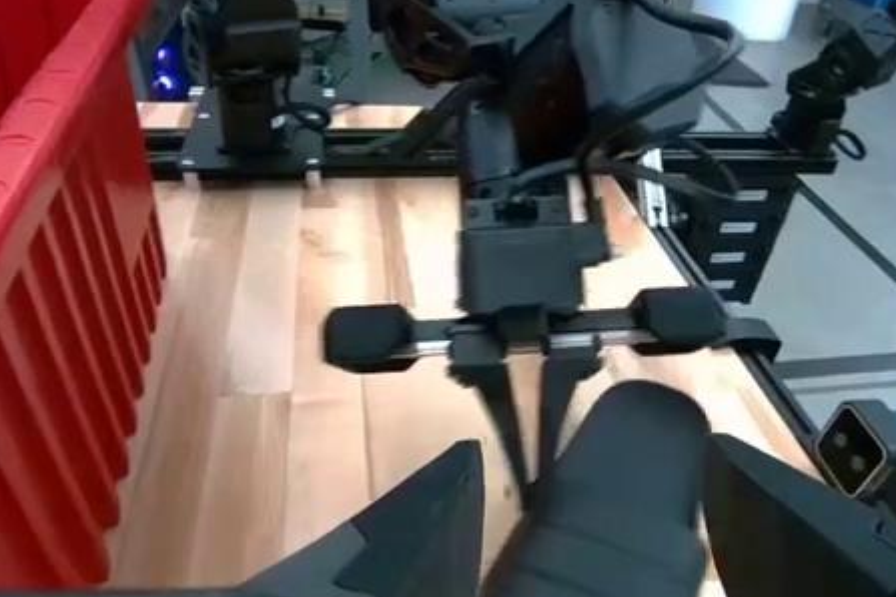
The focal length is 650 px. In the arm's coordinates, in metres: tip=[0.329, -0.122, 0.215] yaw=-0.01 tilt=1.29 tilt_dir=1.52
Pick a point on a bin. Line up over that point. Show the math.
Bin: pixel (29, 507)
Going straight down, the gripper lands: below the picture
Gap right in the picture: about -0.166 m
Gap up in the picture: about 0.063 m
Picture right, in the arm's axes = (cos(yaw), sin(yaw)) = (cos(-0.01), sin(-0.01)) = (1.000, -0.010)
Picture up, in the arm's axes = (-sin(yaw), cos(yaw)) = (0.010, 1.000)
Move = gap right * picture right + gap up * picture up = -0.166 * (1.000, -0.010) + 0.063 * (0.010, 1.000) = (-0.165, 0.065) m
New position = tip + move = (0.329, -0.122) + (-0.165, 0.065) = (0.164, -0.057) m
Length of the move = sqrt((-0.165)^2 + 0.065^2) = 0.177 m
Lined up before the move (within 0.02 m)? 0.177 >= 0.02, so no
